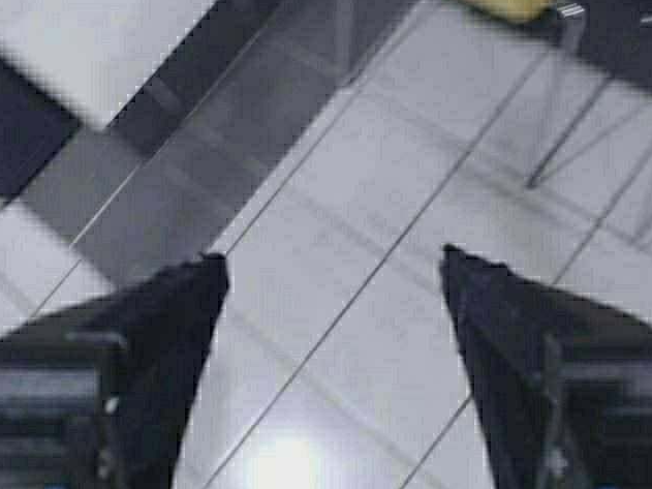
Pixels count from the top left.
From the lens, pixel (535, 189) is about 124 cm away.
The depth at pixel (509, 108) is 126 cm.
The distance between the camera and pixel (491, 220) comes out to 125 cm.
From pixel (267, 124) to pixel (361, 134) it is 21 cm.
From the viewpoint, pixel (267, 124) is farther than pixel (323, 469) by approximately 24 cm.
